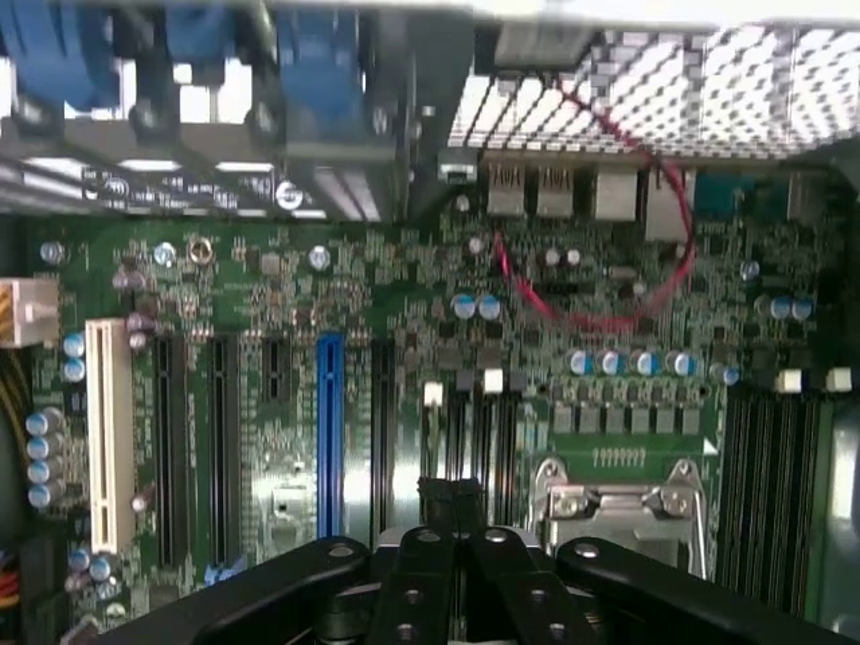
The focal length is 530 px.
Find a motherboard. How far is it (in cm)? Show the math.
Location: (278, 372)
Edge pixels: (28, 423), (831, 365)
Size in pixels = sqrt((831 - 28)^2 + (423 - 365)^2) = 805 px
Physical size: about 31.7 cm
Distance = focal length * physical size / size in pixels = 530 * 31.7 / 805 = 20.9 cm
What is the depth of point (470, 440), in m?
0.211
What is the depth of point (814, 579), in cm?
22.3
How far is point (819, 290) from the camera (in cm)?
21.5
